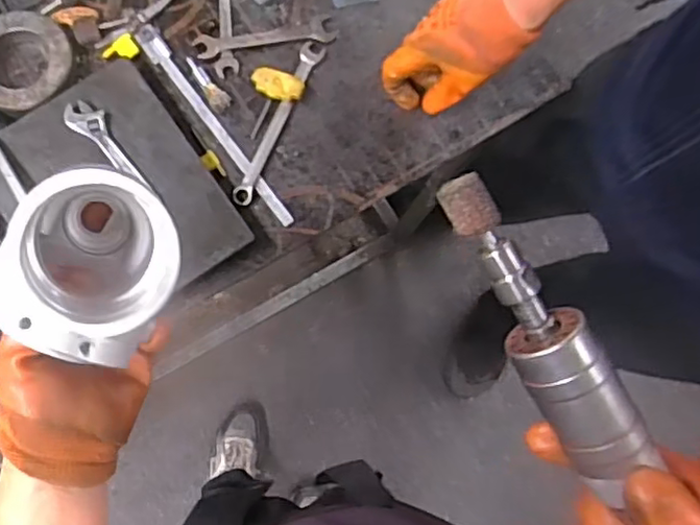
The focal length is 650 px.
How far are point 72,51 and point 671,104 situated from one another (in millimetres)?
590

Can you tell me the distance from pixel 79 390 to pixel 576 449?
263 millimetres

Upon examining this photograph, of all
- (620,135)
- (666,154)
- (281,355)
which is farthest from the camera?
(281,355)

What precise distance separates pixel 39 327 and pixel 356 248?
4.086ft

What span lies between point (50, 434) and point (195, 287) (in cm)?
33.2

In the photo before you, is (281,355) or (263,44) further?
(281,355)

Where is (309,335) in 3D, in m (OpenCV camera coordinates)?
(-0.111, 0.186, 1.634)

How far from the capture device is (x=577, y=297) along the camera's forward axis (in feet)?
4.488

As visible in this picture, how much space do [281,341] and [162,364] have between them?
0.363 meters

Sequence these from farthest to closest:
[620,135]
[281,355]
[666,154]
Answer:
[281,355] → [620,135] → [666,154]

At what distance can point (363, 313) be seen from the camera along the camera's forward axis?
1.633 metres

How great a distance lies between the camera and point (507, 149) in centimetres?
111.6

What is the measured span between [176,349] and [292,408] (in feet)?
1.313

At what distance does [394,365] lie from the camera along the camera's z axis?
5.384 ft

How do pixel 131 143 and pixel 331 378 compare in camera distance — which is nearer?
pixel 131 143

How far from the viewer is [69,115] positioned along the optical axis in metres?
0.660

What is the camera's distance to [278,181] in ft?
2.357

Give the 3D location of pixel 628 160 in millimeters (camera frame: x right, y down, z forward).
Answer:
(252, -92, 679)

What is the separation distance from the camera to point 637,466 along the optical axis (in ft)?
1.053

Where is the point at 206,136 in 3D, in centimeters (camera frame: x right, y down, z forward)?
(-16.3, -13.8, 72.0)

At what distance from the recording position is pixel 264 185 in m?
0.714

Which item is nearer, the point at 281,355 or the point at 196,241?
the point at 196,241

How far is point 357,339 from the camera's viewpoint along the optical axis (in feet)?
5.402
